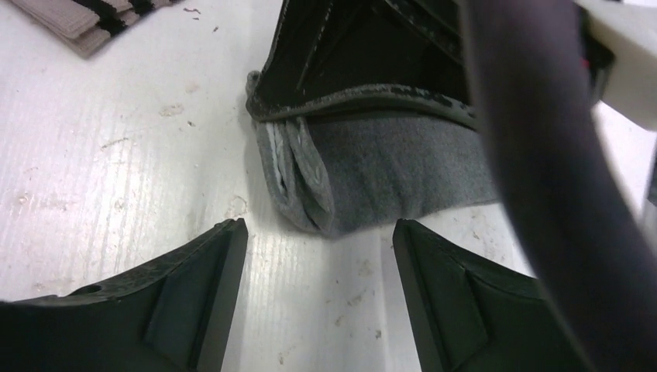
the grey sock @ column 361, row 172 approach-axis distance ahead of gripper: 4.1 centimetres
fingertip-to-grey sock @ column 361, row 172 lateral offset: 2.2 centimetres right
